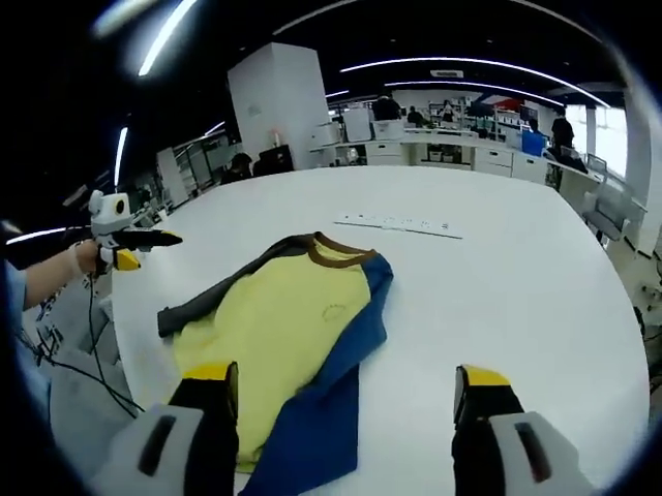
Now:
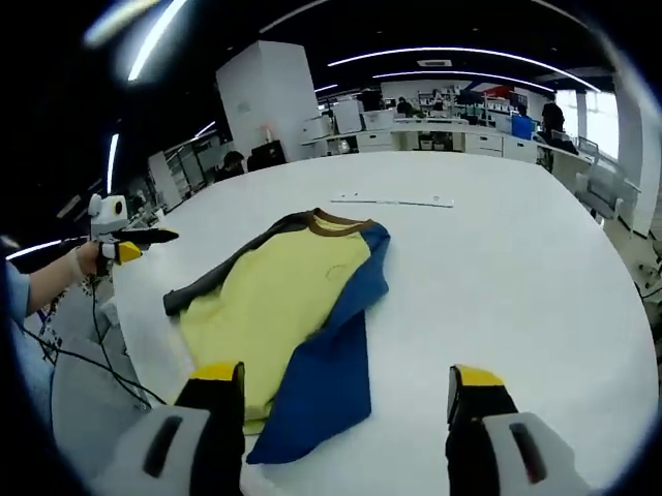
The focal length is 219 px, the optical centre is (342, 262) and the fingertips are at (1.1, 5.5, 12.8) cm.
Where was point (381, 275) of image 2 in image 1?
[380, 321]
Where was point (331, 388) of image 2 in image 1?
[320, 442]
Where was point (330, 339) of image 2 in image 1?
[320, 398]
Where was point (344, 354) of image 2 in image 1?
[334, 412]
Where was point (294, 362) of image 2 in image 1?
[283, 415]
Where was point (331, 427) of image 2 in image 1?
[318, 478]
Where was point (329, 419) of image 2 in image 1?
[316, 471]
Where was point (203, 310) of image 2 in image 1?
[196, 338]
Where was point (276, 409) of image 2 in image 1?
[266, 455]
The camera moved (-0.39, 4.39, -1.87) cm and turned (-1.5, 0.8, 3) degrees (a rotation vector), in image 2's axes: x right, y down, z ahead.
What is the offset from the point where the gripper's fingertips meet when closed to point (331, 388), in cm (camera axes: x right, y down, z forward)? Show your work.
In image 1: (320, 442)
Lens distortion: too large to triangulate
Depth ≈ 16.2 cm
Right of the camera ≈ -0.9 cm
Down from the camera ≈ 10.5 cm
Offset = (right, down, depth) - fingertips = (-0.9, 10.5, 16.2) - (1.1, 5.5, 12.8) = (-2.0, 5.0, 3.4) cm
Between the fingers? no
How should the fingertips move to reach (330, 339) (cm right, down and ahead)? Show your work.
In image 1: (320, 398)
Lens distortion: too large to triangulate
Depth ≈ 19.3 cm
Right of the camera ≈ -1.1 cm
Down from the camera ≈ 7.1 cm
Offset = (right, down, depth) - fingertips = (-1.1, 7.1, 19.3) - (1.1, 5.5, 12.8) = (-2.2, 1.6, 6.5) cm
Between the fingers? no
